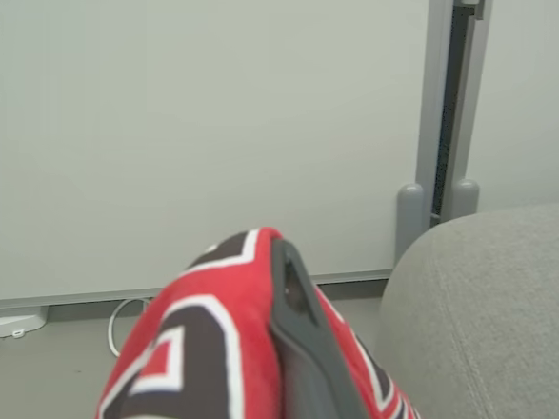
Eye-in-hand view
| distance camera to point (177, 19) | 0.575 m |
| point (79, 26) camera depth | 0.575 m |
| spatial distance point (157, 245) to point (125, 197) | 0.097 m |
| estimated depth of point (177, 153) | 0.668 m |
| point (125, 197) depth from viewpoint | 0.702 m |
